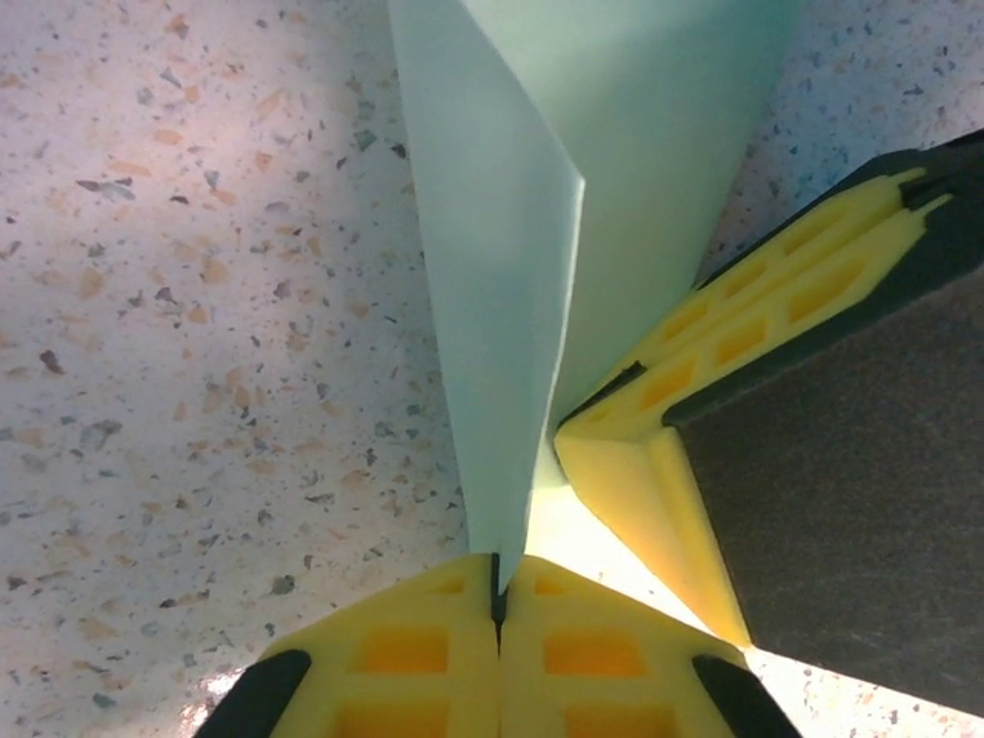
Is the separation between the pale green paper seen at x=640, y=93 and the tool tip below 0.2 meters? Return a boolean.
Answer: true
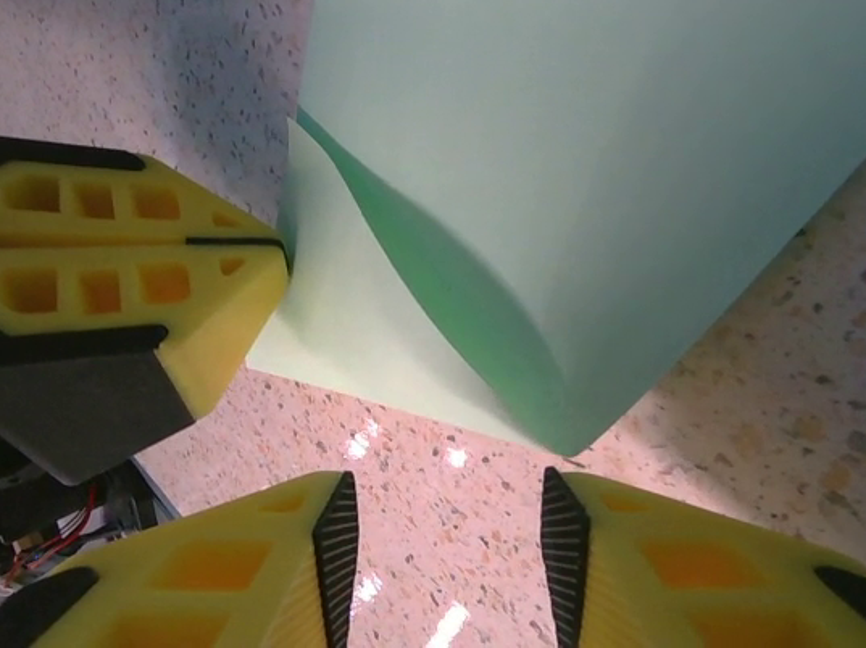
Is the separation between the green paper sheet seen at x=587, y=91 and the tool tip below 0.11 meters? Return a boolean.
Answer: true
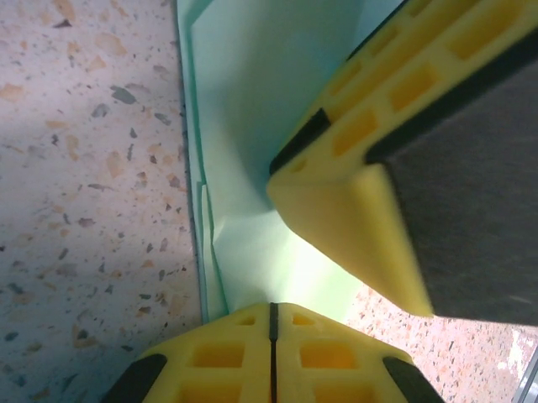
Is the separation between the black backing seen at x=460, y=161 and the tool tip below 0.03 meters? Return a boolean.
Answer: false
